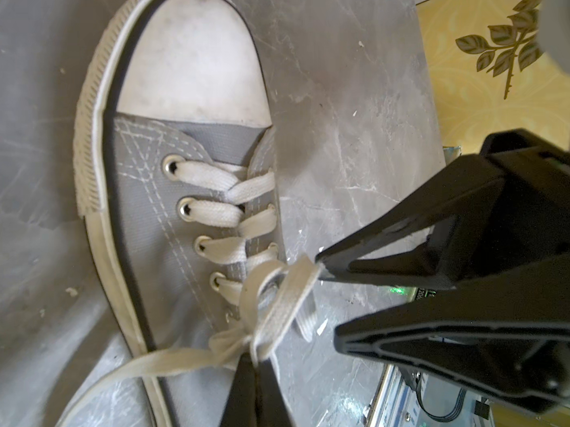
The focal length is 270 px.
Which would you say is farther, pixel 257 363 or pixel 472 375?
pixel 472 375

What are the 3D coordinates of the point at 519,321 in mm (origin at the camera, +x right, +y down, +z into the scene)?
(63, 28, 83)

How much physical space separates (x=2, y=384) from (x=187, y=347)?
65 millimetres

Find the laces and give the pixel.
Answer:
[294, 297]

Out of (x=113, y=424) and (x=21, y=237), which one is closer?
(x=21, y=237)

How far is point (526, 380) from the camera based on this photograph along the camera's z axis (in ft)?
0.34

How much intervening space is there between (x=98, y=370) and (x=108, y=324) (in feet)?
0.06

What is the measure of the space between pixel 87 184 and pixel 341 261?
10.7cm

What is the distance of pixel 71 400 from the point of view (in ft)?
0.33

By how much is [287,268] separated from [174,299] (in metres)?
0.05

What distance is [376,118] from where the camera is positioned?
307mm

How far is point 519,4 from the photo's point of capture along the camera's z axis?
1.364ft

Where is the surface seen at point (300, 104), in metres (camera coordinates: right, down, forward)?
(0.011, -0.077, 0.210)

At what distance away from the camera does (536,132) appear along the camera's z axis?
502 millimetres

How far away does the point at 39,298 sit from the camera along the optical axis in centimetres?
9.2

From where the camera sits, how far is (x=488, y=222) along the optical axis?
0.13 metres

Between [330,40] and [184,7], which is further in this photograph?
[330,40]

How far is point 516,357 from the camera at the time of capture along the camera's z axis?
106 mm
